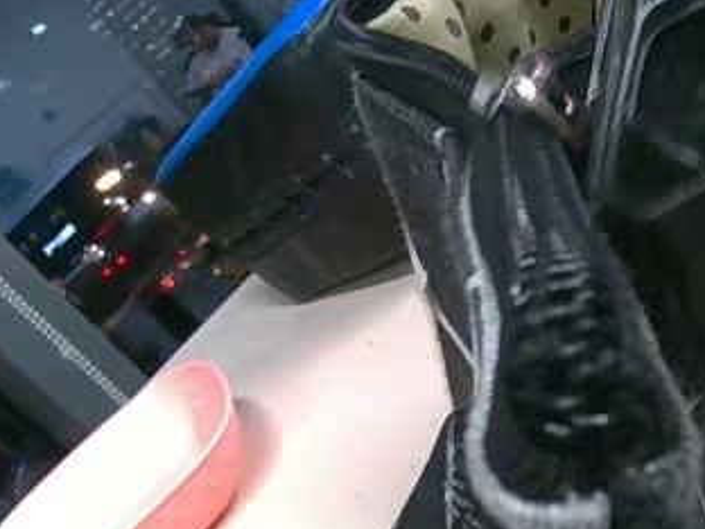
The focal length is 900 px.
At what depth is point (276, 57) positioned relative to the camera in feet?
1.231

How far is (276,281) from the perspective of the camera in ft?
1.679

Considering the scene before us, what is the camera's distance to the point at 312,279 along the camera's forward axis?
48.6cm

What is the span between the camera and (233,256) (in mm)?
515

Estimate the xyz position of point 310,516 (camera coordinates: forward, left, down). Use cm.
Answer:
(29.4, 1.4, 8.4)

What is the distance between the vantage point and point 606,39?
7.3 centimetres

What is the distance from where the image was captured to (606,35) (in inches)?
2.87

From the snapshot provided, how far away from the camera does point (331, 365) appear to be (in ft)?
1.292

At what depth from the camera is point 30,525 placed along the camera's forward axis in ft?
1.289

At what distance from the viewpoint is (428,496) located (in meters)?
0.074

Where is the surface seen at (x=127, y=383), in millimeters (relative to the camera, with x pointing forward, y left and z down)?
(816, 198, 108)

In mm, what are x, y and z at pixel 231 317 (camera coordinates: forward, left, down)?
(593, 77, 36)

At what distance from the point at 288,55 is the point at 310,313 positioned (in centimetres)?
14.7
